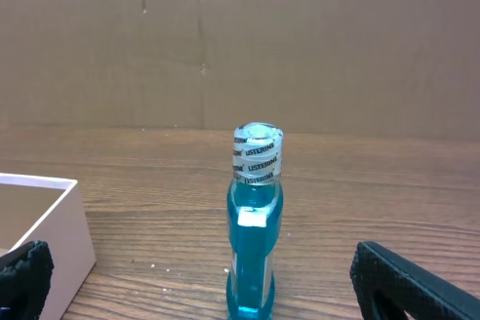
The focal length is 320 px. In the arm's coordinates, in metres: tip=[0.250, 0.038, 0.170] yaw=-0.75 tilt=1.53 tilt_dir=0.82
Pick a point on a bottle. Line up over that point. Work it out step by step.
Bottle: at (255, 189)
Going straight down, the gripper lands: below the image
Gap right in the image ~ 0.035 m
Gap up in the image ~ 0.094 m
Image right, in the arm's axes = (cos(yaw), sin(yaw)) = (cos(-0.75), sin(-0.75)) = (0.732, -0.682)
Image up, in the arm's axes = (-sin(yaw), cos(yaw)) = (0.682, 0.732)
Move = gap right * image right + gap up * image up = 0.035 * (0.732, -0.682) + 0.094 * (0.682, 0.732) = (0.090, 0.045) m
New position = tip + move = (0.250, 0.038) + (0.090, 0.045) = (0.340, 0.083) m
Length of the move = sqrt(0.090**2 + 0.045**2) = 0.101 m
Lined up before the move (within 0.02 m)? 0.101 >= 0.02, so no
